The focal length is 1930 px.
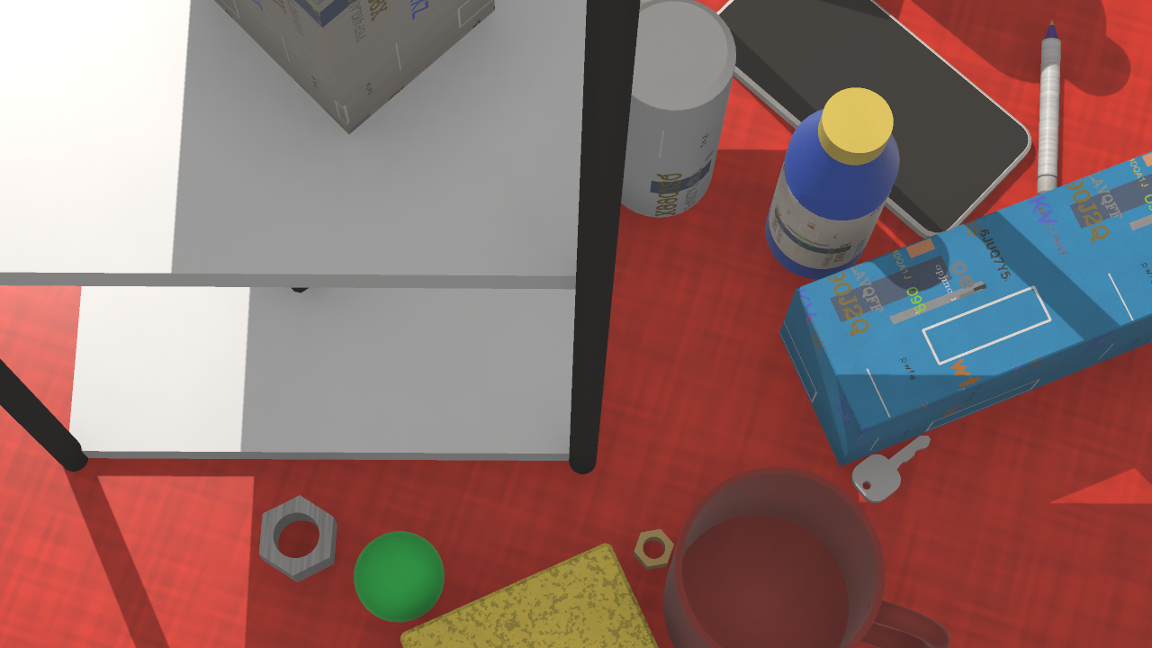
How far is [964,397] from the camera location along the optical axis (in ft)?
2.819

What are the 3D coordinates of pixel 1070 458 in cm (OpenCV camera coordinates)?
(23.1, 6.3, 90.3)

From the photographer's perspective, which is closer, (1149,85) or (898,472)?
(898,472)

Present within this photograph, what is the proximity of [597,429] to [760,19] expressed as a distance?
251 mm

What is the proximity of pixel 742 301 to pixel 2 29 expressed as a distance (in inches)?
15.22

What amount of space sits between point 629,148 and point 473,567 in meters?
0.204

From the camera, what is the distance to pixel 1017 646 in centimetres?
87.5

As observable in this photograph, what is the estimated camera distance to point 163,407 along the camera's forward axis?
89.0 cm

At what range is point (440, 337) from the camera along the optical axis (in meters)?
0.902

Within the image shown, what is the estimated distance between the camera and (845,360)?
84.5 centimetres

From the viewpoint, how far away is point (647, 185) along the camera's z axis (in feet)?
2.942

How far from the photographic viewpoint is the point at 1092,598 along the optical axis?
88.3 cm

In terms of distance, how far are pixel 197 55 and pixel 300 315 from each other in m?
0.248

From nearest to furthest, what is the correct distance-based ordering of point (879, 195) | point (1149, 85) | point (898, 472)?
1. point (879, 195)
2. point (898, 472)
3. point (1149, 85)

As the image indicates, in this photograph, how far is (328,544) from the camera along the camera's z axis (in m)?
0.869

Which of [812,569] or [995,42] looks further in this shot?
[995,42]

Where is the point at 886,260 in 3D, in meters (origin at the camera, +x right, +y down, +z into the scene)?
(0.139, -0.028, 0.859)
